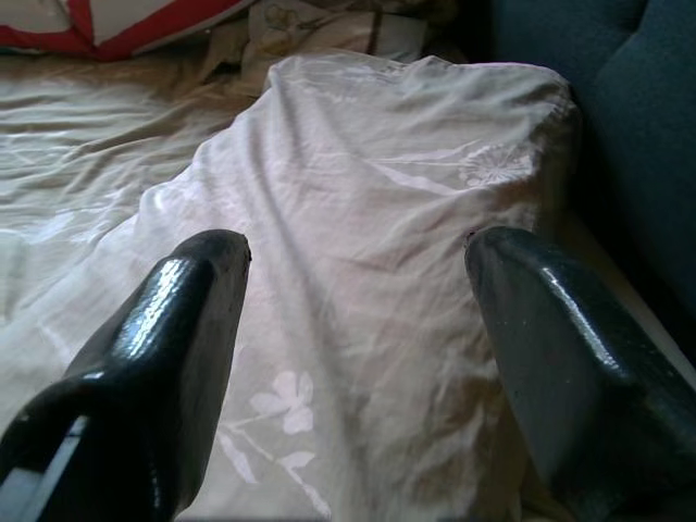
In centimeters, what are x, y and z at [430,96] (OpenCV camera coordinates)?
(8.9, -16.6, 44.8)

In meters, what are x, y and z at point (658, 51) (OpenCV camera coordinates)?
(0.269, -0.175, 0.367)

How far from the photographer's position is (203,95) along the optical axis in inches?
28.63

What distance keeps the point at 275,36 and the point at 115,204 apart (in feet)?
1.19

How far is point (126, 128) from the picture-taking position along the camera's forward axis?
2.218ft

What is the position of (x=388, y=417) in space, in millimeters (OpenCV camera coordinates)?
(23, 82, 223)

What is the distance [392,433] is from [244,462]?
7.6 centimetres

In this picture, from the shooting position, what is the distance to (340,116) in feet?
1.48

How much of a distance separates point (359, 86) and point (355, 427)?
391mm

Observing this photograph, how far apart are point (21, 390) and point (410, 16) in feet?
2.41

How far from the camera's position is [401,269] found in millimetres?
294

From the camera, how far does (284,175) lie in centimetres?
39.7

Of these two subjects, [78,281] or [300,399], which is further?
[78,281]

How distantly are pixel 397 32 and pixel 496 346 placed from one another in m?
0.74

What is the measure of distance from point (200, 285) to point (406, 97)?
435 millimetres

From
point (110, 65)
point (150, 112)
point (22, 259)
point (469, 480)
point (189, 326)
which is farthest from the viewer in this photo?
point (110, 65)

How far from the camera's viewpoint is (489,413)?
0.779 ft

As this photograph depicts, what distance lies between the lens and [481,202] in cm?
32.6

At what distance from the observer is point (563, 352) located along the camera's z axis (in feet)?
0.21

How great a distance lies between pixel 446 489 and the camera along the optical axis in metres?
0.21

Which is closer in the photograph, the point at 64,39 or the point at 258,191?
the point at 258,191

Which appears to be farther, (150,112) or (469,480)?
(150,112)

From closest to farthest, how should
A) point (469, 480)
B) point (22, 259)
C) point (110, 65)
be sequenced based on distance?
1. point (469, 480)
2. point (22, 259)
3. point (110, 65)
